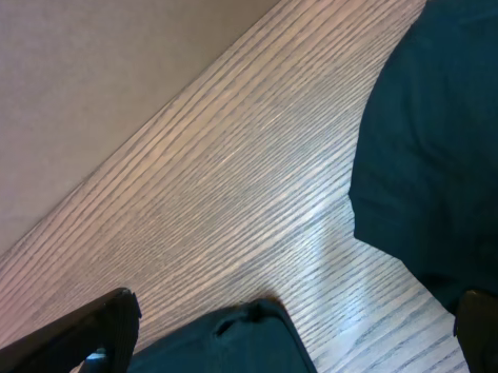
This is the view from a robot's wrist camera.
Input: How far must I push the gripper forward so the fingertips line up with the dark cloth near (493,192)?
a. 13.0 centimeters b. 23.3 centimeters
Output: a
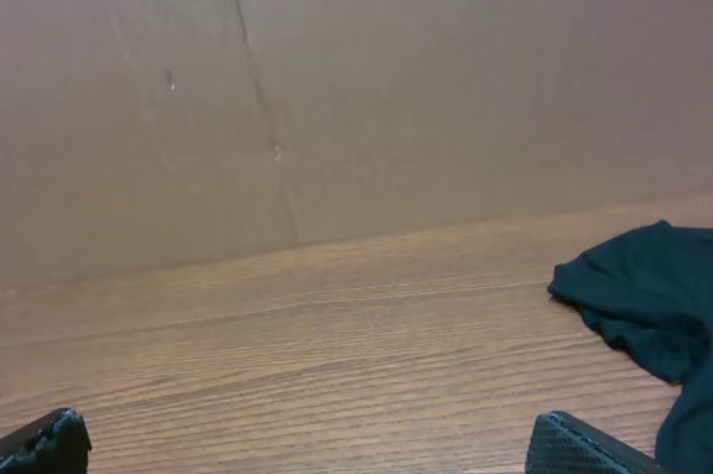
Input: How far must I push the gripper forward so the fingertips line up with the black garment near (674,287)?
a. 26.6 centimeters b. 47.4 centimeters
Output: a
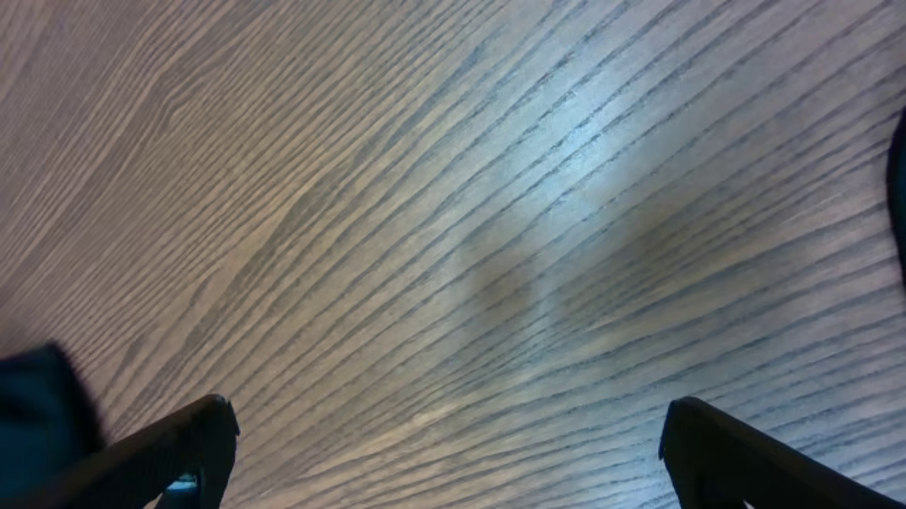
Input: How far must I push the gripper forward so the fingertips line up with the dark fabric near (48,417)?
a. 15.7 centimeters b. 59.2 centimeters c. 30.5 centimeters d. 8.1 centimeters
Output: a
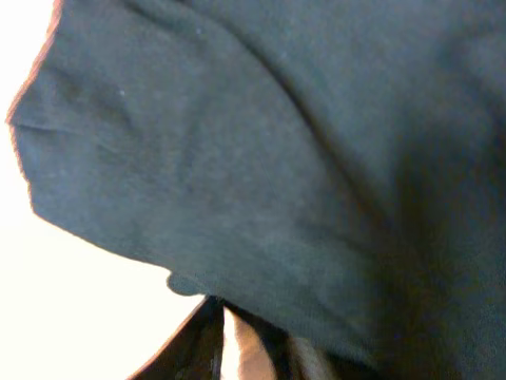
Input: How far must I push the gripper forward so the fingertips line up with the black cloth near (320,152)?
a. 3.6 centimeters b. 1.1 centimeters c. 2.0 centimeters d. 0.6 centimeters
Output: a
